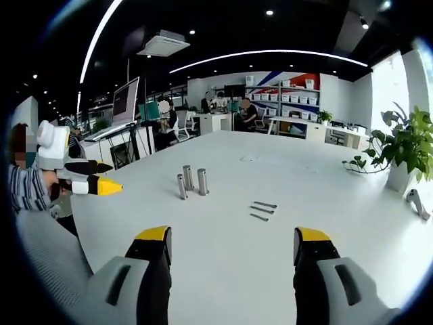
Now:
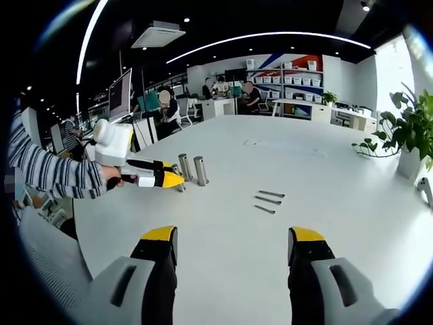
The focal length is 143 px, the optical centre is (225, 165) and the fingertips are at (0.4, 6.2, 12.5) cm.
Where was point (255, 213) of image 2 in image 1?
[250, 221]
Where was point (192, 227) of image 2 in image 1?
[191, 232]
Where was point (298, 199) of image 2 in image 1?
[289, 209]
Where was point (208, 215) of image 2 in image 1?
[208, 221]
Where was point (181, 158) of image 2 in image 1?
[185, 169]
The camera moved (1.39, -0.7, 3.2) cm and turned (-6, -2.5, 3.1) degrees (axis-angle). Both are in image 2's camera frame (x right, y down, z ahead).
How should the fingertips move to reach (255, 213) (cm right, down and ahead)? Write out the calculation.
Same point in image 1: (250, 221)
Lens distortion: too large to triangulate
Depth ≈ 23.2 cm
Right of the camera ≈ 5.1 cm
Down from the camera ≈ 8.3 cm
Offset = (right, down, depth) - fingertips = (5.1, 8.3, 23.2) - (0.4, 6.2, 12.5) = (4.7, 2.1, 10.7) cm
Would closing now pinch that exact spot? no
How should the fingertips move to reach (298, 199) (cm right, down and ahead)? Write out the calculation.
Same point in image 1: (289, 209)
Lens distortion: too large to triangulate
Depth ≈ 24.6 cm
Right of the camera ≈ 14.0 cm
Down from the camera ≈ 6.5 cm
Offset = (right, down, depth) - fingertips = (14.0, 6.5, 24.6) - (0.4, 6.2, 12.5) = (13.6, 0.3, 12.1) cm
Would closing now pinch that exact spot? no
